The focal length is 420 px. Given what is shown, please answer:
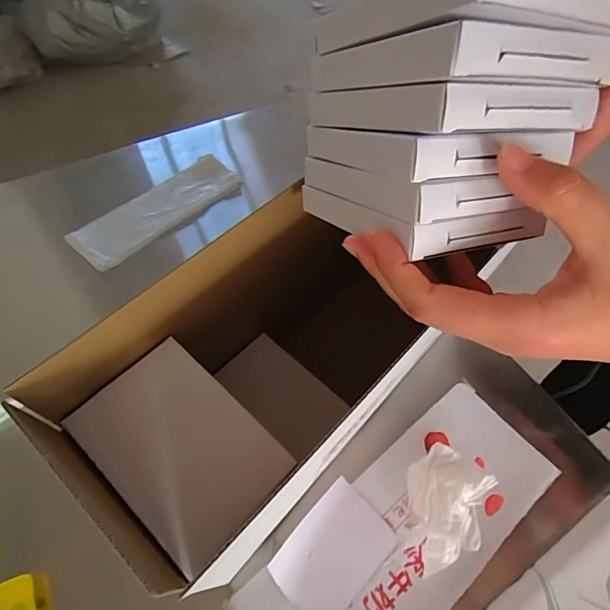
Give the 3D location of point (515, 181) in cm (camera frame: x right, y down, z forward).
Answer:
(8.3, -4.9, 16.7)

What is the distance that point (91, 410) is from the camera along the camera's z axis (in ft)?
0.878

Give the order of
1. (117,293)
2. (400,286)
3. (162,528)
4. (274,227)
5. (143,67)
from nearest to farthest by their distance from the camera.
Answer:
(400,286), (162,528), (274,227), (117,293), (143,67)

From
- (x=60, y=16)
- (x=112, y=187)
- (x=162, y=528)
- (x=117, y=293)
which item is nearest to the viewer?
(x=162, y=528)

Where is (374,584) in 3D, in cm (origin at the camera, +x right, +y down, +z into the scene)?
(6.4, 25.6, 38.8)

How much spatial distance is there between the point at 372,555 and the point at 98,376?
0.993ft

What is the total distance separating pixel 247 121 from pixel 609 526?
78.2cm

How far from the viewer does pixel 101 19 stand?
5.631ft

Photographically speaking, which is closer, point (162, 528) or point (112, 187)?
point (162, 528)

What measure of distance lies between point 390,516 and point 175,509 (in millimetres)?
248

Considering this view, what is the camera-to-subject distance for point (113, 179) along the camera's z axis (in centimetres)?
70.4

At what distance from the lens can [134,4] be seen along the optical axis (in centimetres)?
177.3

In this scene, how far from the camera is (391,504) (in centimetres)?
42.4

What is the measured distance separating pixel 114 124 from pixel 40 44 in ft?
1.260

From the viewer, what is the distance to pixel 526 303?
0.174 meters

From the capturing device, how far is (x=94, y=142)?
1.796 m

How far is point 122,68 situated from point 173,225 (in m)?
1.616

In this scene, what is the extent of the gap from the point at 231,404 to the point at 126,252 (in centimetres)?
39.3

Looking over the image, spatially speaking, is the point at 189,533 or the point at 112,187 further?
the point at 112,187

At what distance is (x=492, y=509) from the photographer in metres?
0.423

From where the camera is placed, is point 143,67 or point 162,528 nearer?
point 162,528

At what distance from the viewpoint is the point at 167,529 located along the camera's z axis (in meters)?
0.245

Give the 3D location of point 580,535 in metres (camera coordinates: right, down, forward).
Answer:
(0.268, 0.225, 0.413)
